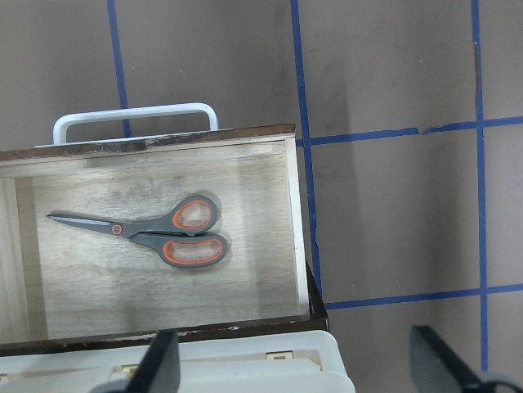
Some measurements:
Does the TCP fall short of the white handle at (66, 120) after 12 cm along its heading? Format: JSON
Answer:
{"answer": true}
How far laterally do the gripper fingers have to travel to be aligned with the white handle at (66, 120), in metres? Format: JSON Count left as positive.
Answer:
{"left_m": 0.216}
